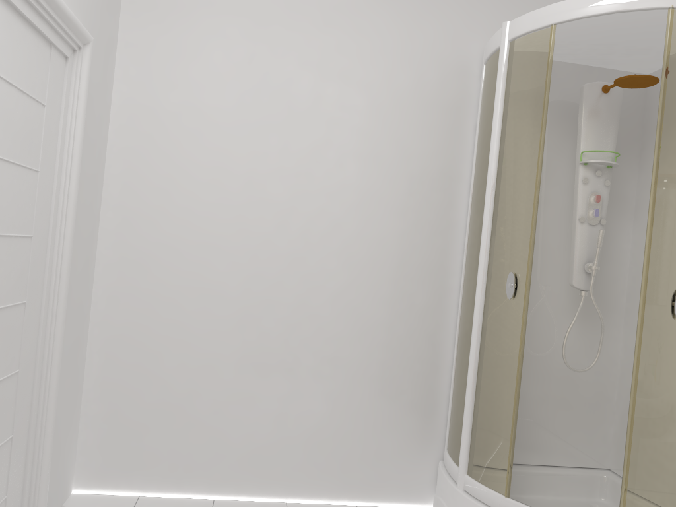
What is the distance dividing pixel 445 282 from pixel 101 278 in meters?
1.59

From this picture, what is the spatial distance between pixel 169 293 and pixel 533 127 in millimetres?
1714

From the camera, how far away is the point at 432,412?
9.28 feet

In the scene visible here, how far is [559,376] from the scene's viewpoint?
289 centimetres

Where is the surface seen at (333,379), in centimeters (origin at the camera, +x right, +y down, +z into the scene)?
(-2, 59, 276)

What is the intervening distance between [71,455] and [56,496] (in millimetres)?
193

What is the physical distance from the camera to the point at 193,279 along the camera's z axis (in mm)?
2677

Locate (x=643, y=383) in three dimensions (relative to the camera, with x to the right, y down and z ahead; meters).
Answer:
(1.06, 0.45, 2.03)

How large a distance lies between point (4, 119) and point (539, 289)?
2.35 m

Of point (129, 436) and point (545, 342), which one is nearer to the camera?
point (129, 436)

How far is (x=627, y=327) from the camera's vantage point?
2891 mm

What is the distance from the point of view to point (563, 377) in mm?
2887

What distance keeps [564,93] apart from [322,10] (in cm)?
124

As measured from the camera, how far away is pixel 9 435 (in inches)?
72.6

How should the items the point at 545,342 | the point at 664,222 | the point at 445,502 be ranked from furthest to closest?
1. the point at 545,342
2. the point at 445,502
3. the point at 664,222

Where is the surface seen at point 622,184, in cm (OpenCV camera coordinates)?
(142, -34, 292)

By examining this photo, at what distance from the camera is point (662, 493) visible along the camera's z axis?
2.01 metres

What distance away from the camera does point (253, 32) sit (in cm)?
270

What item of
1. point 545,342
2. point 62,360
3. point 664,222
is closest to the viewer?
point 664,222

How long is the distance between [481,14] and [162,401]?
7.78 ft

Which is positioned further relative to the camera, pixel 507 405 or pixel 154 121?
pixel 154 121

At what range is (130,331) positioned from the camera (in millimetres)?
2643

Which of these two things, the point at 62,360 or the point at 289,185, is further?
the point at 289,185
